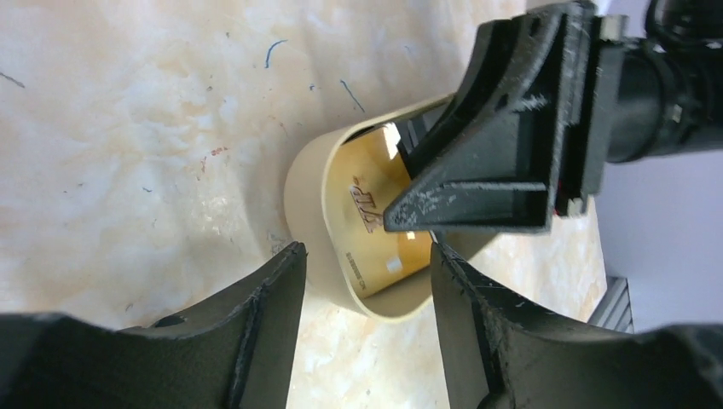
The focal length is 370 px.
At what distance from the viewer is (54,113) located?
0.133 metres

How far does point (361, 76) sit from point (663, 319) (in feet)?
2.023

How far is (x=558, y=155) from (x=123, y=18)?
191 mm

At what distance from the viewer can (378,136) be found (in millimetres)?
196

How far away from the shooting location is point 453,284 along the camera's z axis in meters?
0.110

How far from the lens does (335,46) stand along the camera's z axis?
0.217 meters

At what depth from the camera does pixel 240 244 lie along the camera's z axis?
17.7 cm

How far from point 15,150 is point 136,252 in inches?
2.07

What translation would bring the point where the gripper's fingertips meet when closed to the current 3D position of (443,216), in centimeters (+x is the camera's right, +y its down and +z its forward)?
(3.7, -1.4, 3.2)

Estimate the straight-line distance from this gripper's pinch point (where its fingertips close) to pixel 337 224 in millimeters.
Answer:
51

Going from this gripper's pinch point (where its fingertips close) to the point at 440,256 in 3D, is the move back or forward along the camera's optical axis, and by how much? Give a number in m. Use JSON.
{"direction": "back", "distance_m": 0.018}

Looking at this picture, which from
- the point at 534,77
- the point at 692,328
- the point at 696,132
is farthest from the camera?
the point at 696,132

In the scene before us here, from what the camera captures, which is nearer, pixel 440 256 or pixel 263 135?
pixel 440 256

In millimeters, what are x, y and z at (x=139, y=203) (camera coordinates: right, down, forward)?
(-94, -1, 150)

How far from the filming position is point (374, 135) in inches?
7.89

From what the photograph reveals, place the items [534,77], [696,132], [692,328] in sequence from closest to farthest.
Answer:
[692,328] < [534,77] < [696,132]

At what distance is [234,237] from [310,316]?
62 millimetres

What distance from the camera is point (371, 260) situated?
20.8 centimetres

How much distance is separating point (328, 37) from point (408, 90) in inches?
2.76

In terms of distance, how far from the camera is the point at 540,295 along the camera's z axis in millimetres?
385

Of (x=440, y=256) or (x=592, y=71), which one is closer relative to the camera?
(x=440, y=256)

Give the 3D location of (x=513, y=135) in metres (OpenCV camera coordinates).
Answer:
(0.067, -0.032, 0.170)

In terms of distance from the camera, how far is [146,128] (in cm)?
15.2

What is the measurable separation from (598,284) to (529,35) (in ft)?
1.506

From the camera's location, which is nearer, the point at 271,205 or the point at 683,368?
the point at 683,368

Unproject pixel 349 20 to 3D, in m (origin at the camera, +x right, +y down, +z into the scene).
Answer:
(-0.011, -0.113, 0.225)

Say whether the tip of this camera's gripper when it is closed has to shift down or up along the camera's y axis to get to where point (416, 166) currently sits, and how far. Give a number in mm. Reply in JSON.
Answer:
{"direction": "up", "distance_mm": 41}
